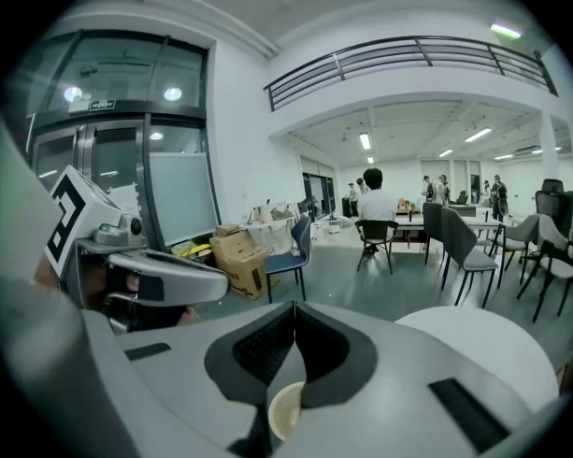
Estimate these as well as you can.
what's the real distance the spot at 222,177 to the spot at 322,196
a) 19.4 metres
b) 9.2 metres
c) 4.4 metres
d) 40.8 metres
c) 4.4 metres
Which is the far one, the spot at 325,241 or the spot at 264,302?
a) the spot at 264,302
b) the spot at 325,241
b) the spot at 325,241
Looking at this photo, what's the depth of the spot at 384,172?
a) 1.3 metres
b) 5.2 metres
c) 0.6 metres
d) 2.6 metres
b) 5.2 metres
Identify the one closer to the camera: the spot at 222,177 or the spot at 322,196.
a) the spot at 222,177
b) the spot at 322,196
a) the spot at 222,177
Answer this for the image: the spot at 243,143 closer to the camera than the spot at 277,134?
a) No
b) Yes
b) Yes
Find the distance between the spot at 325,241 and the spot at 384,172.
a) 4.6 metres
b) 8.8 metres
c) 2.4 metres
a) 4.6 metres
